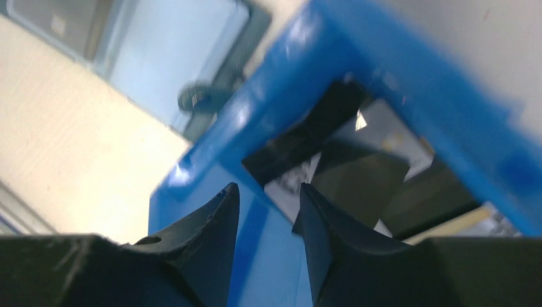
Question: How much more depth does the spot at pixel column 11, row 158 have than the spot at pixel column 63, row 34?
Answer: about 8 cm

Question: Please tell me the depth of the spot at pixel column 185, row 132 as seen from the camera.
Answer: about 20 cm

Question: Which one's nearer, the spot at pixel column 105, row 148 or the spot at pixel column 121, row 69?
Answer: the spot at pixel column 121, row 69

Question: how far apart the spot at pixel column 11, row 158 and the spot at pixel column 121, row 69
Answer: about 17 cm

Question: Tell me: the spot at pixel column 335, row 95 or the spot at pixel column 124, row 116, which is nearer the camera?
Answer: the spot at pixel column 335, row 95

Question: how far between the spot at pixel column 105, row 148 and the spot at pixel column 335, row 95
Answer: about 19 cm

